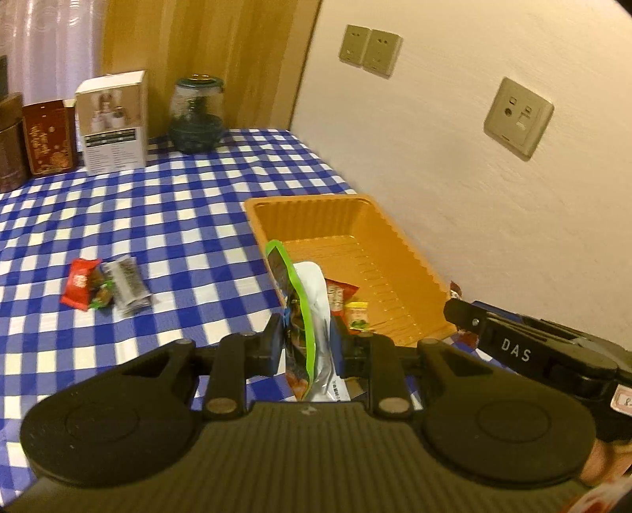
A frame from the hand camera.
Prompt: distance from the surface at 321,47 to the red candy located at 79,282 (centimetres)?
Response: 71.4 centimetres

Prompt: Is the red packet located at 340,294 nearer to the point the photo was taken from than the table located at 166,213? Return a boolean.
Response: true

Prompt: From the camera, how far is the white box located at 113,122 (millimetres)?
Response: 432 millimetres

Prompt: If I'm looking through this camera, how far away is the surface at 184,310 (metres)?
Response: 0.329 metres

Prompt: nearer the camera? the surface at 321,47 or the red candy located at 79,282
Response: the red candy located at 79,282

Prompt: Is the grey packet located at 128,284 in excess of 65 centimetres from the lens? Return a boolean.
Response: false

